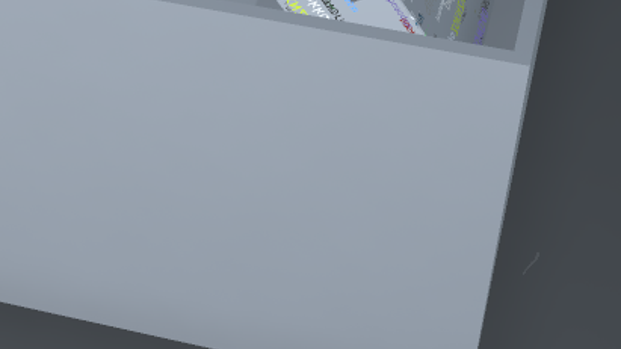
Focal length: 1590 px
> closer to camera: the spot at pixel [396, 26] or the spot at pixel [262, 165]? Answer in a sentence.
Of the spot at pixel [396, 26] and the spot at pixel [262, 165], the lower depth value goes to the spot at pixel [262, 165].
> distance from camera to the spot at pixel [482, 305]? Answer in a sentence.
The spot at pixel [482, 305] lies at roughly 72.0cm from the camera.
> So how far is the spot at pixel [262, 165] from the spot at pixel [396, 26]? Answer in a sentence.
From the spot at pixel [262, 165] to the spot at pixel [396, 26] it is 18.1cm.
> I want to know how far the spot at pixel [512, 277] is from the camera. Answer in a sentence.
Measured from the camera, the spot at pixel [512, 277] is 83.1cm away.
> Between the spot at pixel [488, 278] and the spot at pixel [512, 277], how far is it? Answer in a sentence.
From the spot at pixel [512, 277] to the spot at pixel [488, 278] it is 12.8cm.
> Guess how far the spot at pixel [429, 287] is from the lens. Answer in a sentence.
The estimated depth of the spot at pixel [429, 287] from the camera is 71.9cm.
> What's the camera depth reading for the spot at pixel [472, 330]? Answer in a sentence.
The z-distance from the camera to the spot at pixel [472, 330] is 73.3cm.
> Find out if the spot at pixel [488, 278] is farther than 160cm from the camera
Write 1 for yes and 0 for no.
0
